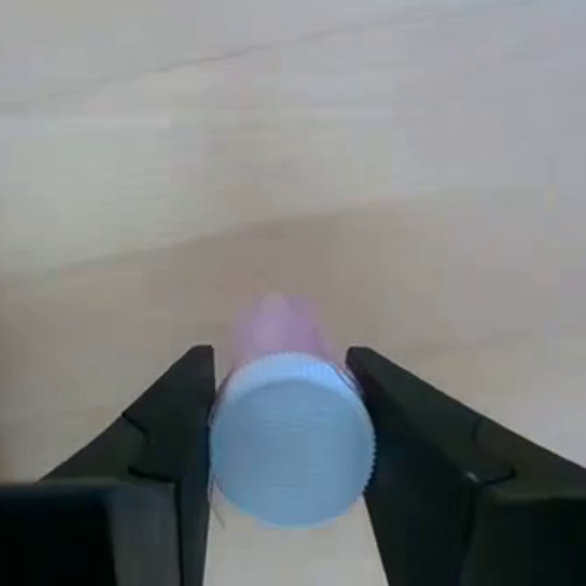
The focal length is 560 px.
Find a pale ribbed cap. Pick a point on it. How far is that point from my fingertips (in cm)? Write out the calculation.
Where the fingertips would meet: at (282, 377), depth ~ 11.0 cm
Pale ribbed cap: at (290, 462), depth ~ 8.2 cm
Ahead = object depth - fingertip depth = 8.2 - 11.0 = -2.8 cm
Right of the fingertips ~ -0.1 cm
Down from the fingertips ~ 0.8 cm
Straight-line distance = sqrt(ahead**2 + right**2 + down**2) = sqrt((-2.8)**2 + (-0.1)**2 + 0.8**2) = 2.9 cm
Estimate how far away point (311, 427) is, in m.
0.082
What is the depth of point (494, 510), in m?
0.054
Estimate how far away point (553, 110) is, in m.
0.154
